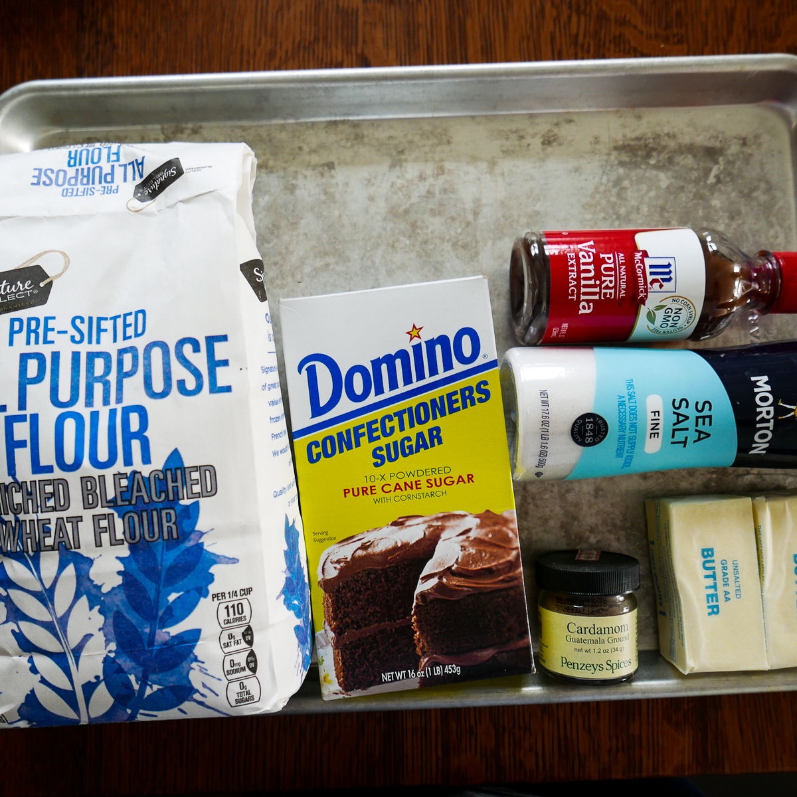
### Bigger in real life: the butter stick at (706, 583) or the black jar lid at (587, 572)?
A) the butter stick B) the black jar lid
A

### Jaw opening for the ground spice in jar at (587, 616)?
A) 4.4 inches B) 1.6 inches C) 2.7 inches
B

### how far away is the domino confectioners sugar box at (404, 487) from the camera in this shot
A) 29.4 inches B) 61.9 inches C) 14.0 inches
C

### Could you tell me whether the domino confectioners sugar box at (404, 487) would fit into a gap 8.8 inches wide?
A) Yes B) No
A

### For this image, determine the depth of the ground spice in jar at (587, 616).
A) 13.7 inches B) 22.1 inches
A

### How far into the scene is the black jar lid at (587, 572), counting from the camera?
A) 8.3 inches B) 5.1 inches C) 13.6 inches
C

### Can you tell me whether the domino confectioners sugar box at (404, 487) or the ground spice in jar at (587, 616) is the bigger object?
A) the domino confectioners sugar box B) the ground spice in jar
A

